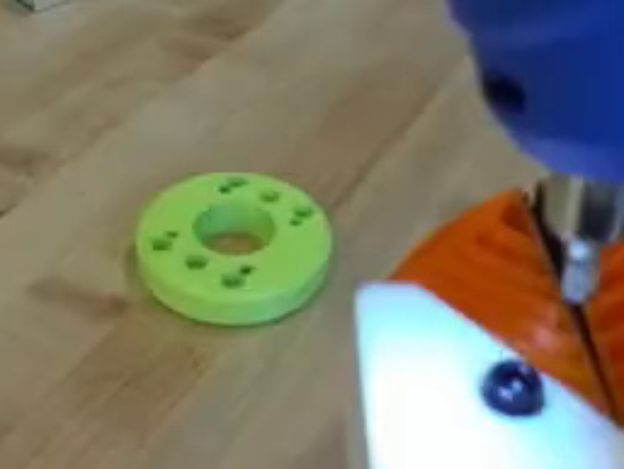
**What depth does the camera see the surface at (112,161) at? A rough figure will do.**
Approx. 467 mm.

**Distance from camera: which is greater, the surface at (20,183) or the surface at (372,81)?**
The surface at (372,81).

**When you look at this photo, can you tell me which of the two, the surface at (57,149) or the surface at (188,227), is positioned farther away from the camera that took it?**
The surface at (57,149).

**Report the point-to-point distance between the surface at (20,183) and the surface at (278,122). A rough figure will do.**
Approx. 146 mm.

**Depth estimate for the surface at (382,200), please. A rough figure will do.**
Approx. 459 mm.

